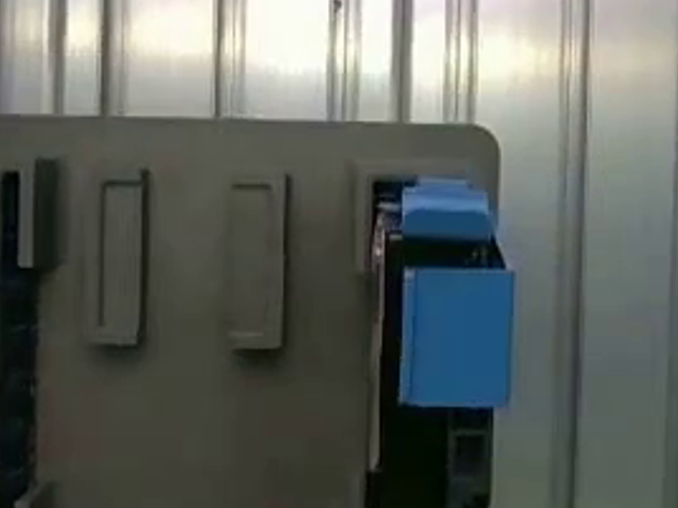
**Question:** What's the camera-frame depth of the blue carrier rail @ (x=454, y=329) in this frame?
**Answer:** Approx. 19 cm

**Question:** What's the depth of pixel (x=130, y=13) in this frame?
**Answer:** Approx. 35 cm

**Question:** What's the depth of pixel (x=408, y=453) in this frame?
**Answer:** Approx. 19 cm

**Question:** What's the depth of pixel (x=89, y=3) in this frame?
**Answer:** Approx. 35 cm

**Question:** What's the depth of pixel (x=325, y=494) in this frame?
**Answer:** Approx. 35 cm

